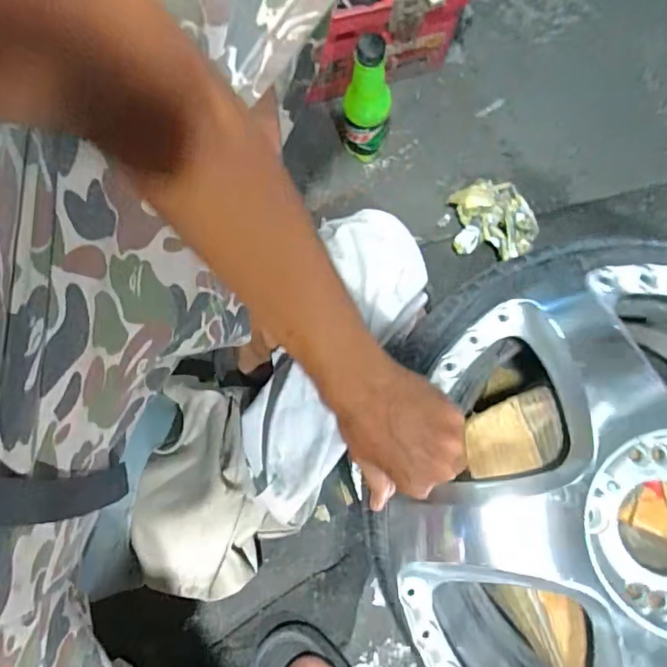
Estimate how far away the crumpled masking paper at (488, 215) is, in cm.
67.3
